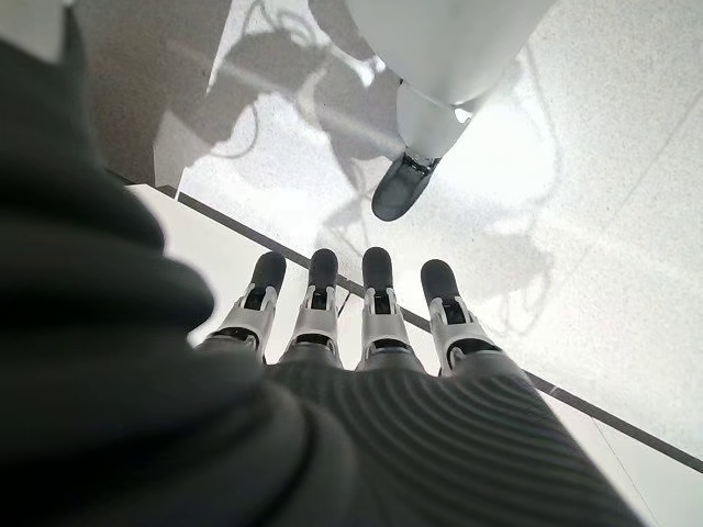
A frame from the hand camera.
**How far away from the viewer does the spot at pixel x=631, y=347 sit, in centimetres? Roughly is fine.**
Somewhere near 50cm.

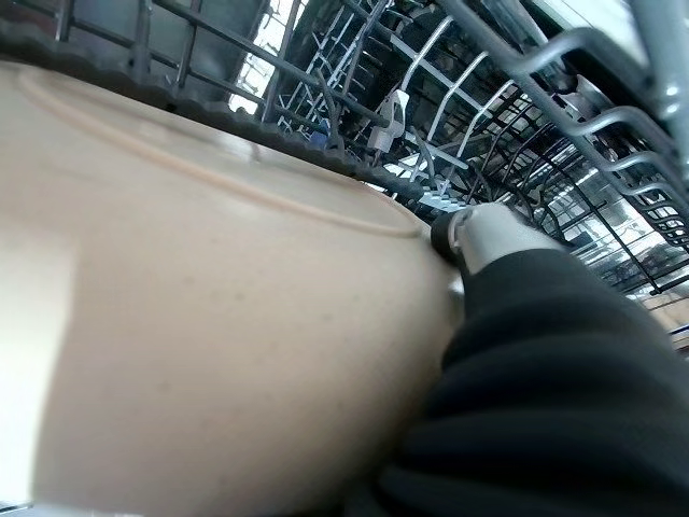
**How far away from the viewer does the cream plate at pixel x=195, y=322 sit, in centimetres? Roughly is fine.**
Somewhere near 6cm.

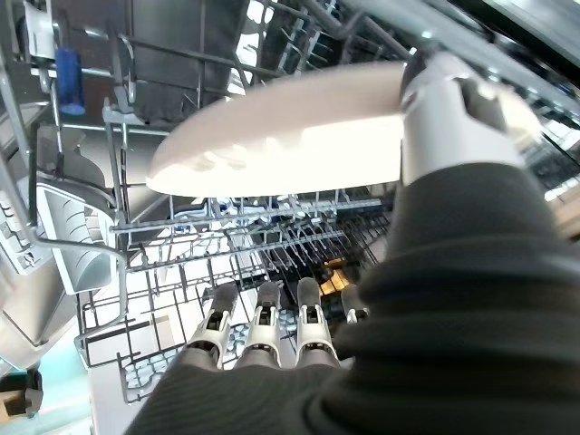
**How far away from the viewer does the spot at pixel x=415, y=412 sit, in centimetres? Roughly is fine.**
Somewhere near 5cm.

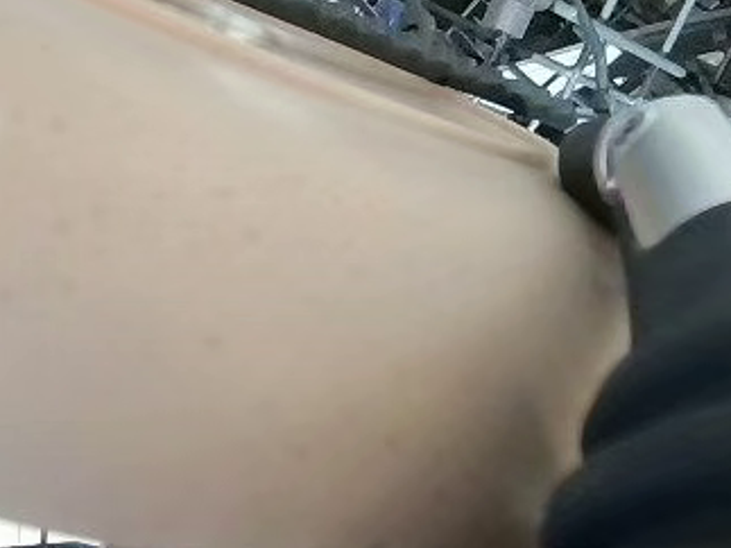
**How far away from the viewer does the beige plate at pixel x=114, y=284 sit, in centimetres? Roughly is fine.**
Somewhere near 7cm.

